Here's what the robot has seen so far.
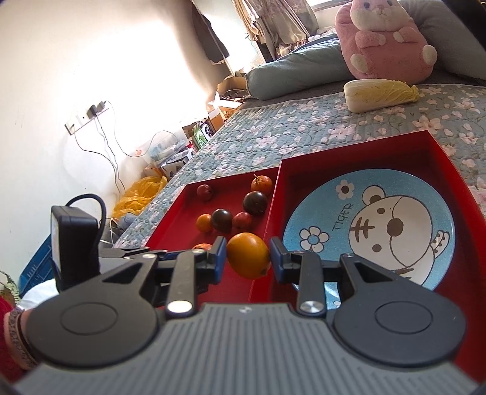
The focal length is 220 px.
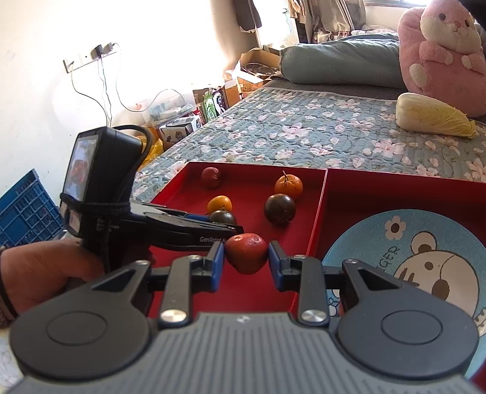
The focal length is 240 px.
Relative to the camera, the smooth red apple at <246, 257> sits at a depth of 0.4 ft.
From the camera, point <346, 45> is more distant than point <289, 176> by 1.0 ft.
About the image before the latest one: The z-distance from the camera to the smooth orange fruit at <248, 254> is 0.4 ft.
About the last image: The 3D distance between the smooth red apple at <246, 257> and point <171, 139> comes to 4.0 ft.
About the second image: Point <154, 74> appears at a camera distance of 4.5 ft.
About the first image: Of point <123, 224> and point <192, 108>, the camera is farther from point <192, 108>.
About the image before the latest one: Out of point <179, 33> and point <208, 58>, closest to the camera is point <179, 33>.
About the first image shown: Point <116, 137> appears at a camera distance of 4.3 ft.
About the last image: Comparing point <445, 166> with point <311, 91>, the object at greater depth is point <311, 91>.
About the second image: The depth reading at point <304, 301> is 0.2 ft.
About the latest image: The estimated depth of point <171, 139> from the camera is 4.1 ft.
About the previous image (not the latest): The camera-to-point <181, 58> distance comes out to 6.0 ft.
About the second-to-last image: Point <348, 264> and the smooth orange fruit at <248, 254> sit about 0.2 ft from each other.
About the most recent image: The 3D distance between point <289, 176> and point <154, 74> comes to 4.7 ft.
